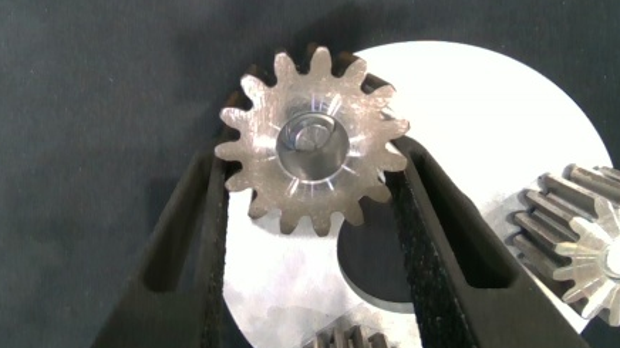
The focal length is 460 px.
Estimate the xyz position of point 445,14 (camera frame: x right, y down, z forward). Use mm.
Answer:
(42, -50, 149)

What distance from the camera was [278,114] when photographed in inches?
3.90

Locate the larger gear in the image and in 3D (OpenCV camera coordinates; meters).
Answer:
[310, 159], at (0.000, -0.003, 0.102)

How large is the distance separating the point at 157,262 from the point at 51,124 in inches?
4.14

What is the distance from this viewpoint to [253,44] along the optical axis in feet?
0.493

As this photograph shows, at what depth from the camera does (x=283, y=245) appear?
0.533 feet

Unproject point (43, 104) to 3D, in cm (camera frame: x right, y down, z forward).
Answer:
(-9.4, -2.5, 15.4)

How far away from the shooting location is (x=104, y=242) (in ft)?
0.549

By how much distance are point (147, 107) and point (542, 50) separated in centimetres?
13.0

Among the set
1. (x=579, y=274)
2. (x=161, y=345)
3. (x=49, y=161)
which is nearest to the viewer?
(x=161, y=345)

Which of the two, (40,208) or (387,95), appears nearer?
(387,95)

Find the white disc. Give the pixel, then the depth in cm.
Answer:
[485,100], 15.1 cm

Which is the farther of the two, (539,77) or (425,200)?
(539,77)

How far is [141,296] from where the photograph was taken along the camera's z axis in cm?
7.2

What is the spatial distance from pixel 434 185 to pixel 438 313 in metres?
0.028

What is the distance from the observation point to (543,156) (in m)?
0.156

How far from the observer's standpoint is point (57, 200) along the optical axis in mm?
163

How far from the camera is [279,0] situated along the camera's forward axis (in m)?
0.147

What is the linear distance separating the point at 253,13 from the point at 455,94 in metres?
0.069
